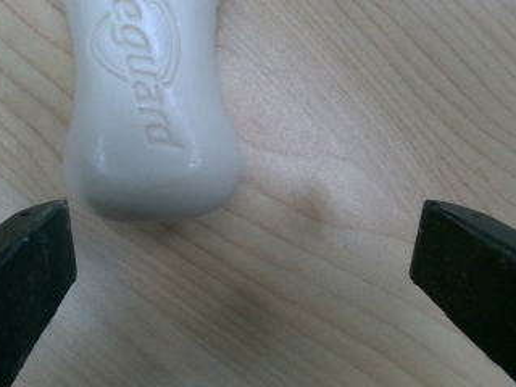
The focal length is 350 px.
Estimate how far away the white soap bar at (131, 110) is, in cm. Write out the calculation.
Actual size ≈ 4.2 cm
Opposite edges: (73, 110), (226, 110)
Apparent size = 226 - 73 = 153 px
Depth = focal length · actual size / apparent size = 350 · 4.2 / 153 = 9.6 cm
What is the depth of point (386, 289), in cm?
12.9
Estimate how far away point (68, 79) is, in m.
0.12
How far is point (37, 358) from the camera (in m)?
0.12
